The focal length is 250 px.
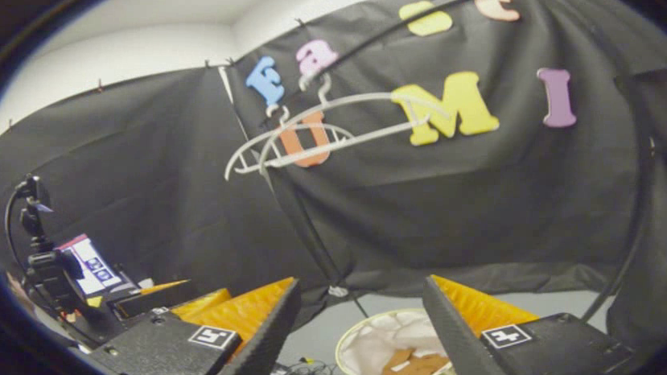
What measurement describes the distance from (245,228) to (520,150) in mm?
1316

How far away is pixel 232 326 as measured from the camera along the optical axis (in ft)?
0.28

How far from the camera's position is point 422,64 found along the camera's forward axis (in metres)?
0.73

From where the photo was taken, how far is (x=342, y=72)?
952 mm

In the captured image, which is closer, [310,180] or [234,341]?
[234,341]

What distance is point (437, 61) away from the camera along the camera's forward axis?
2.280 ft

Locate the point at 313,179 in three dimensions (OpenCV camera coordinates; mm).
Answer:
(-94, -46, 1144)

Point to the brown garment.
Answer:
[414,365]

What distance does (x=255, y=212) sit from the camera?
46.86 inches

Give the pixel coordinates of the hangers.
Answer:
(318, 131)

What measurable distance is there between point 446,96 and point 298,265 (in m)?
1.16

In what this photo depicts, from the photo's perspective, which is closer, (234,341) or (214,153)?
(234,341)

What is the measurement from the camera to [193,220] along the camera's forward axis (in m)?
1.24

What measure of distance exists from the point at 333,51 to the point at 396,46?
27.9cm

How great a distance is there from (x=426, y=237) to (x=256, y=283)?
41.36 inches

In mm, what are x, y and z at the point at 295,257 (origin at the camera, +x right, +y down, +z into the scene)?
(-208, 418, 1242)

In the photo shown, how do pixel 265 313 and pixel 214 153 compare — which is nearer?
pixel 265 313

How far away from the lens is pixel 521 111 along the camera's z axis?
570 mm

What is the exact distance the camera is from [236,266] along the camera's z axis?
131.9 centimetres
